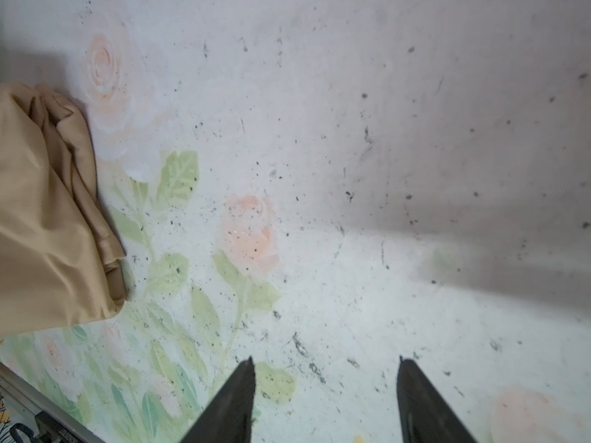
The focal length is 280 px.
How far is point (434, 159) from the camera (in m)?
0.11
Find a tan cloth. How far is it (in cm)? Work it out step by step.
Position in the image: (28, 246)
Endpoints: (23, 84), (30, 330)
Span in pixels = sqrt((30 - 23)^2 + (330 - 84)^2) = 246 px
Real span ≈ 17.9 cm
Depth = focal length * real span / span in pixels = 280 * 17.9 / 246 = 20.4 cm
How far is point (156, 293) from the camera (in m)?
0.22
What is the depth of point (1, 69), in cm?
25.3
